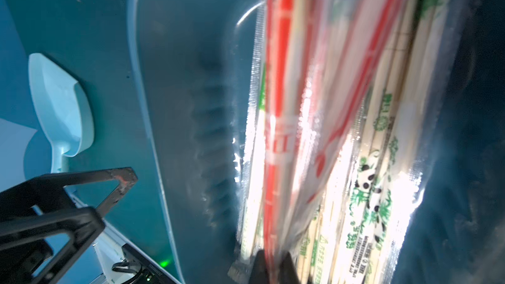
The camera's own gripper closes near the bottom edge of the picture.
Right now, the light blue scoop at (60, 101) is 41 centimeters from the gripper tips.
